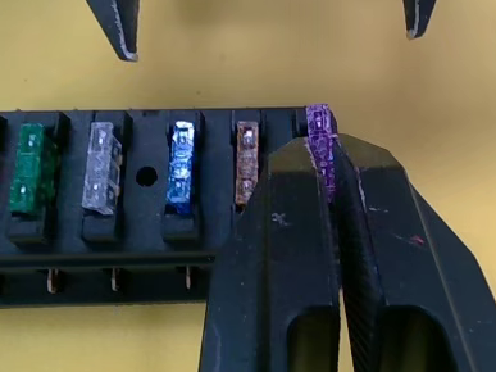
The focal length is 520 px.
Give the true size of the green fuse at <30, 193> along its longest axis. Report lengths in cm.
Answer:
1.9 centimeters.
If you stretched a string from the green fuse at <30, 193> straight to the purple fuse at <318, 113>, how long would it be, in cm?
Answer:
6.3 centimeters.
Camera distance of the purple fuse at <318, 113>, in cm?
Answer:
11.5 centimeters.
